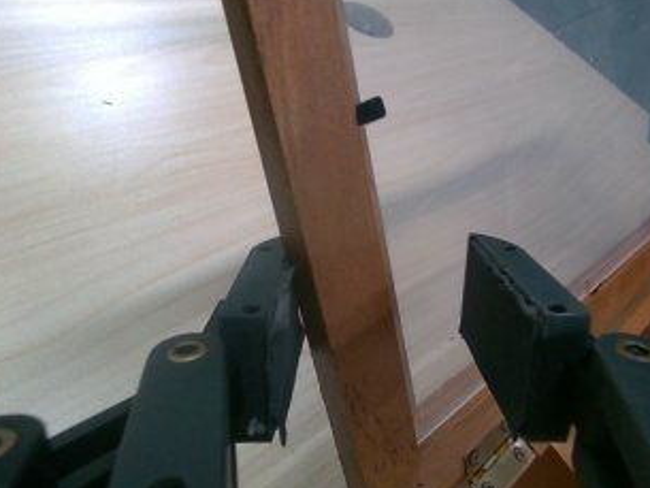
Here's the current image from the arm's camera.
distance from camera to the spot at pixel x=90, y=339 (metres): 0.16
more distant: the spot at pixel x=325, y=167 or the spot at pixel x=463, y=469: spot at pixel x=463, y=469
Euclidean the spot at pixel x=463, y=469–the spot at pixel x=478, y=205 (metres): 0.07
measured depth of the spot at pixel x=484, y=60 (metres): 0.12
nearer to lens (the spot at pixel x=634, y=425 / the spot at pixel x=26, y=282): spot at pixel x=634, y=425
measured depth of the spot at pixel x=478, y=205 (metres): 0.12
